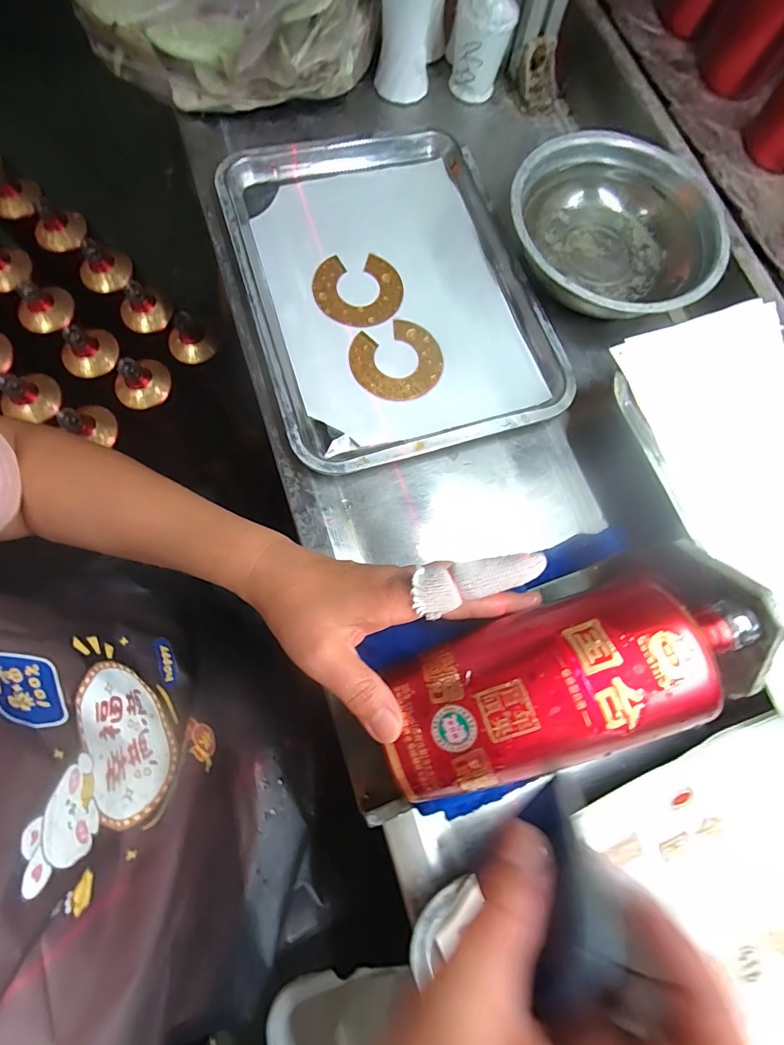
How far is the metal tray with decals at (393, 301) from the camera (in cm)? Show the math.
Endpoints: (340, 140), (432, 453)
Real span ~ 30.0 cm
Apparent span = sqrt((432 - 340)**2 + (453 - 140)**2) = 326 px
Focal length ~ 420 px
Distance from the camera = focal length * real span / apparent span = 420 * 30.0 / 326 = 38.7 cm
